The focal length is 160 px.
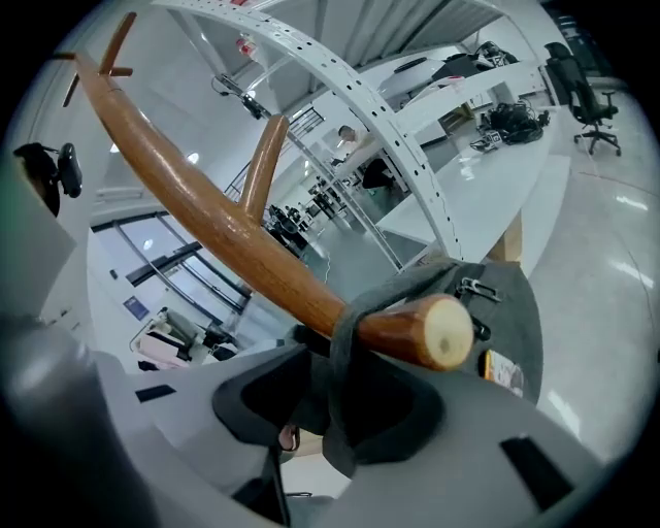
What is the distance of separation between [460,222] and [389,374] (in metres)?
0.609

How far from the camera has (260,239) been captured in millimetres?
81

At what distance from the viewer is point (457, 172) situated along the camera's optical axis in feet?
2.055

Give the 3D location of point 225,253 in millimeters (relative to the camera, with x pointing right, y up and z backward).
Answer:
(-57, 9, -74)

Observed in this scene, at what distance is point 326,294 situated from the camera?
10.0 cm

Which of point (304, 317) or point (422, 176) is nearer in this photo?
point (304, 317)

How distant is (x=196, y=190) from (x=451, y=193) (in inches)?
33.75

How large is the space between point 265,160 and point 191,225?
0.062m

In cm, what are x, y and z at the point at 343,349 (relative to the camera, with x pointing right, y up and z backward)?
(0.8, -4.5, -8.4)

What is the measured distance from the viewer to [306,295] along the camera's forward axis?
92 millimetres

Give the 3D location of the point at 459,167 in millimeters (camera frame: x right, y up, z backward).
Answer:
(731, 584, -641)

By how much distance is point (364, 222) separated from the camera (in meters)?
0.834

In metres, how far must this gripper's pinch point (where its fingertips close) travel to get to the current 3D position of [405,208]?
0.844

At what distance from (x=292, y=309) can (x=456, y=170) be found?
1.086 m

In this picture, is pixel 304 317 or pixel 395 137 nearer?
pixel 304 317

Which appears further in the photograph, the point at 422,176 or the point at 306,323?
the point at 422,176

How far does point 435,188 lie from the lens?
9.44 inches

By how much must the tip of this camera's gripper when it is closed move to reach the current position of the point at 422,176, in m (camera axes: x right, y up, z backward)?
(0.168, 0.218, -0.122)

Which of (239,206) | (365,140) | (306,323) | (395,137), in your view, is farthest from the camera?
(365,140)

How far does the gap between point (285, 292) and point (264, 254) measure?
0.024 meters

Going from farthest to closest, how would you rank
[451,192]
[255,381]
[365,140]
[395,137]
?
[451,192] > [365,140] > [395,137] > [255,381]

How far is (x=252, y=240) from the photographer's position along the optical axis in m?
0.078

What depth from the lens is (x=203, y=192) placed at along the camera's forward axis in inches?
2.52

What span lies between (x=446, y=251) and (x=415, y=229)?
0.317 meters

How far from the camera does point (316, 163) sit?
687 mm

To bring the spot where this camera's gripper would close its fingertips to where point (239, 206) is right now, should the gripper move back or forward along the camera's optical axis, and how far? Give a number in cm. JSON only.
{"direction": "back", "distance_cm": 2.8}

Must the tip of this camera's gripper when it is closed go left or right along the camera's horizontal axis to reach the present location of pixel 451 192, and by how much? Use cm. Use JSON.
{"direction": "right", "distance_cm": 56.0}
